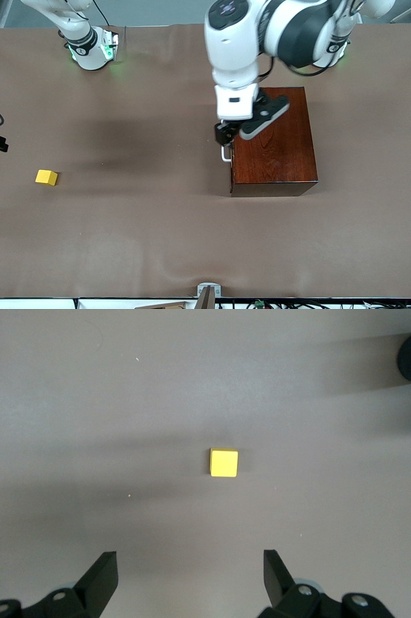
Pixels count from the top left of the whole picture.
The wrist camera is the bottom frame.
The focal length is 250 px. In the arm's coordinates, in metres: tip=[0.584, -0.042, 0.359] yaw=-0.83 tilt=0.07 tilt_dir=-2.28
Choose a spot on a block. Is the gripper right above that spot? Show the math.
Block: at (224, 462)
Going straight down, the gripper lands at: (198, 460)
Error right in the image ~ 0.050 m
Error up in the image ~ 0.003 m
Image right, in the arm's axes = (cos(yaw), sin(yaw)) = (cos(-0.83), sin(-0.83)) = (0.675, -0.738)
Image up, in the arm's axes = (-sin(yaw), cos(yaw)) = (0.738, 0.675)
Move = error right * image right + error up * image up = 0.050 * (0.675, -0.738) + 0.003 * (0.738, 0.675) = (0.036, -0.035) m
Goal = tip + move = (0.584, -0.042) + (0.036, -0.035) = (0.620, -0.077) m
Distance to move = sqrt(0.036**2 + (-0.035)**2) = 0.050 m
Lined up (within 0.02 m)? 0.050 >= 0.02, so no
